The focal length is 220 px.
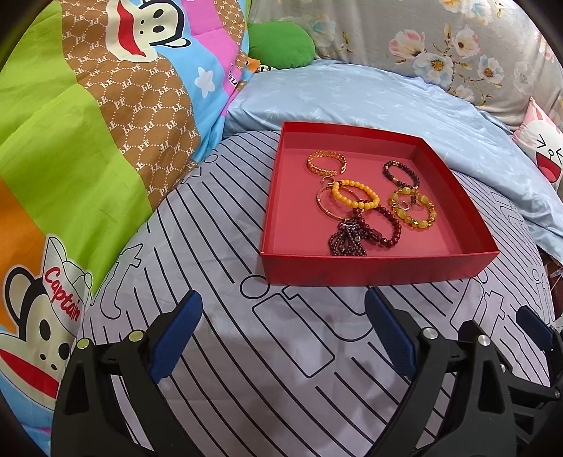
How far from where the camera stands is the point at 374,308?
93 millimetres

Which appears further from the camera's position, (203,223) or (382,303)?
(203,223)

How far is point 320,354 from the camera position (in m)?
0.145

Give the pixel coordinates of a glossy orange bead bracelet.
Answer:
[355, 194]

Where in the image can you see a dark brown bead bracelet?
[401,174]

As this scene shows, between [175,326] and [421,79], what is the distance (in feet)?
4.042

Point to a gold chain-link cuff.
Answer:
(326, 162)

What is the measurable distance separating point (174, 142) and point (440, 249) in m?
0.374

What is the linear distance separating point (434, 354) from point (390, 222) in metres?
0.200

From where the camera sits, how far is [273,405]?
120mm

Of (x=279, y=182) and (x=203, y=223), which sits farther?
(x=279, y=182)

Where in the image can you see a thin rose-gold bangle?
[321, 206]

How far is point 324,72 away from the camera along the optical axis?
2.195ft

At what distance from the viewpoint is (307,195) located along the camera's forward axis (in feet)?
0.848

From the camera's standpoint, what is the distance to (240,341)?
15.4cm

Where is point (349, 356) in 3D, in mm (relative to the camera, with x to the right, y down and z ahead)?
(54, 100, 142)

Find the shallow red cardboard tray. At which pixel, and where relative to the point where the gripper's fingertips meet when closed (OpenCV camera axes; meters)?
(380, 272), offset (0.080, 0.001, 0.028)

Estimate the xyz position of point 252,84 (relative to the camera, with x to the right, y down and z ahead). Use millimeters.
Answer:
(-82, -404, 507)

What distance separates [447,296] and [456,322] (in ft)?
0.099

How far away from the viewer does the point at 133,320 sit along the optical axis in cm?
15.6

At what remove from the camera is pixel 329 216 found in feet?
0.772

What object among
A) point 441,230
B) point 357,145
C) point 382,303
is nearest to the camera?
point 382,303
